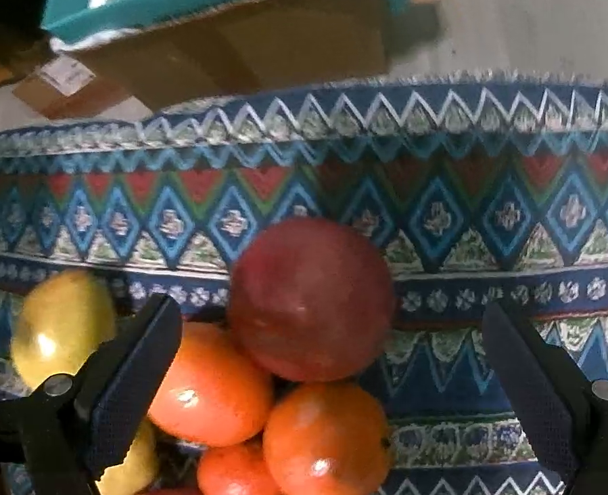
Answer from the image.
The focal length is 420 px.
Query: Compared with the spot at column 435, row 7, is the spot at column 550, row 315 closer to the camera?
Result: yes
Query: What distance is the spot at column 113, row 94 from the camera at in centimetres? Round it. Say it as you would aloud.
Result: sixty-five centimetres
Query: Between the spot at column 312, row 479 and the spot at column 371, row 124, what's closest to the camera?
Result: the spot at column 312, row 479
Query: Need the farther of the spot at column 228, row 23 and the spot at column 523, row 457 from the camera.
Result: the spot at column 228, row 23
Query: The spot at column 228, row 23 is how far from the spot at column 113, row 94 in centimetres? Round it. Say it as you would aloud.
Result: forty-two centimetres
